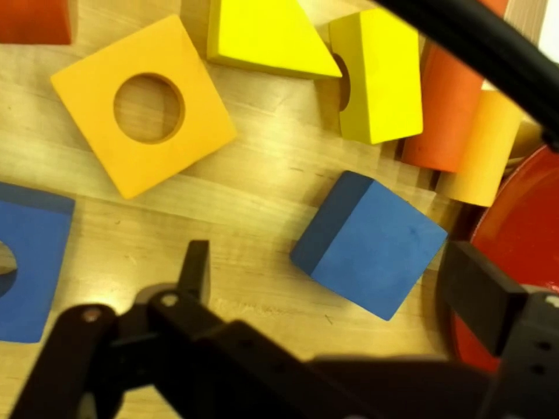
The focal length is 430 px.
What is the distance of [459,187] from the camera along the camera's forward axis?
31.1cm

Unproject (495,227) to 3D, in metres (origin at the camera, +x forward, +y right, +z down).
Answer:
(0.359, 0.174, 0.014)

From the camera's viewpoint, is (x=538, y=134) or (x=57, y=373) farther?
(x=538, y=134)

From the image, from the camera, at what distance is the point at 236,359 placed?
84 millimetres

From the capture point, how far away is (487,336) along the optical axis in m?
0.137

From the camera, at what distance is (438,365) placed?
3.78 inches

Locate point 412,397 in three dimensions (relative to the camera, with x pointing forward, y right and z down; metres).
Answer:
(0.086, 0.026, 0.037)

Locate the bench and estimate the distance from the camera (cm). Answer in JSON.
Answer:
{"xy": [249, 185], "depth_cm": 28.7}

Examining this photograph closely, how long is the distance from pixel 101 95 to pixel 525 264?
376 mm

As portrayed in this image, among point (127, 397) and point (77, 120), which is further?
point (127, 397)

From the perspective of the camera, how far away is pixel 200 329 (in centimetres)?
9.6

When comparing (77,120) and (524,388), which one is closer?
(524,388)

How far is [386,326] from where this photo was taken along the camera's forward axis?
1.191 feet

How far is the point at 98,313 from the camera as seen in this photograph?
10.2 centimetres

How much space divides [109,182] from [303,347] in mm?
193

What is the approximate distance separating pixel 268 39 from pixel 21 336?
0.208m

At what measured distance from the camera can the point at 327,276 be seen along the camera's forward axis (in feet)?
0.923

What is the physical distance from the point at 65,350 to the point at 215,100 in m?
0.178
